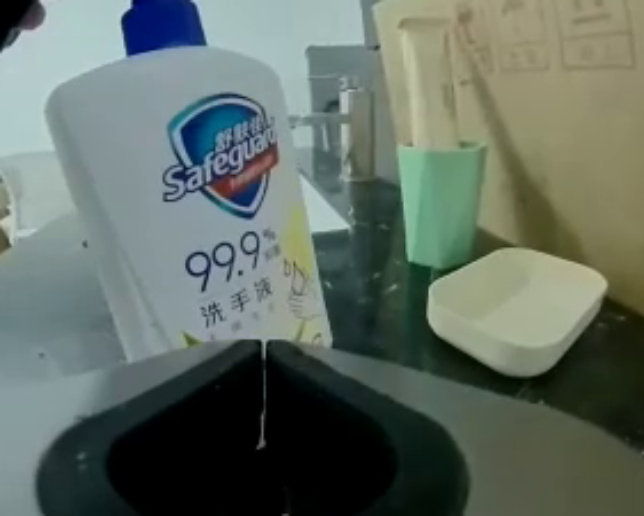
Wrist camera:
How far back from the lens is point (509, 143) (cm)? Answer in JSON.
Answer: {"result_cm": 26.7}
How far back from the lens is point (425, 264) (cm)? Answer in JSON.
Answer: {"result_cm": 28.4}
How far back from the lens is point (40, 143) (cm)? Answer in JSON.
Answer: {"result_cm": 202.8}
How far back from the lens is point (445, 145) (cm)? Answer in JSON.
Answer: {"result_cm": 26.4}
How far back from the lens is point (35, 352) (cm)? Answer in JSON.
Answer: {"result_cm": 16.7}
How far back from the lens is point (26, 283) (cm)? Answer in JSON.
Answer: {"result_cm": 23.7}
